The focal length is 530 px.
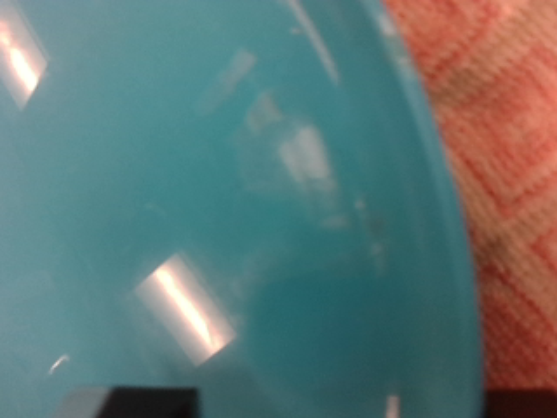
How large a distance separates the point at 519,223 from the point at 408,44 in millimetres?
28

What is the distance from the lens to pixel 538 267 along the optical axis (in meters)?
0.070

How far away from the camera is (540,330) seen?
70mm

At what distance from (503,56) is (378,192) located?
0.077 feet

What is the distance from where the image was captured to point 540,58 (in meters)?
0.067

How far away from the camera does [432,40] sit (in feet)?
0.229

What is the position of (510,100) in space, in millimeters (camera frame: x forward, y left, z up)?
(69, -29, 14)

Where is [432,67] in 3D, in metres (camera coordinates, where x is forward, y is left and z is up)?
(0.071, -0.019, 0.019)

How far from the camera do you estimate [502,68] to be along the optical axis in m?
0.068

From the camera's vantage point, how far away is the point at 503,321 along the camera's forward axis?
72 mm

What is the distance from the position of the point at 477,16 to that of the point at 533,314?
0.128ft

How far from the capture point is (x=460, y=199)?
72mm

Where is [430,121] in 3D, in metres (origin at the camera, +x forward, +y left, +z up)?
(0.072, -0.019, 0.012)

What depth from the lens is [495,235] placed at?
0.071 m

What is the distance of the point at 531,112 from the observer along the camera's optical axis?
68 millimetres
